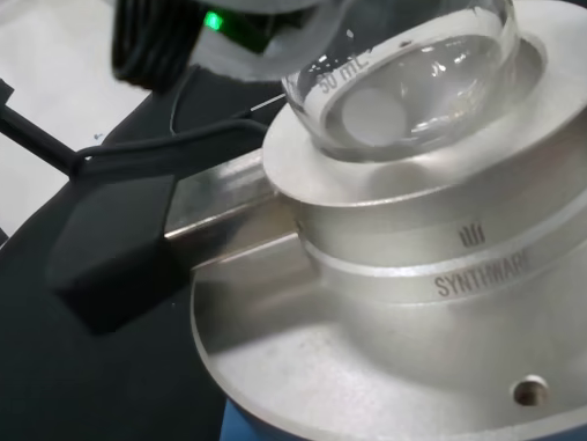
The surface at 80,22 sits 4.26 metres from the camera.
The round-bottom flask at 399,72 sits 0.13 metres from the camera.
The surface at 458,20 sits 0.13 metres from the camera.
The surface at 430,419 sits 0.12 metres from the camera.
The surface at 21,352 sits 0.37 metres from the camera.
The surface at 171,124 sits 0.53 metres from the camera.
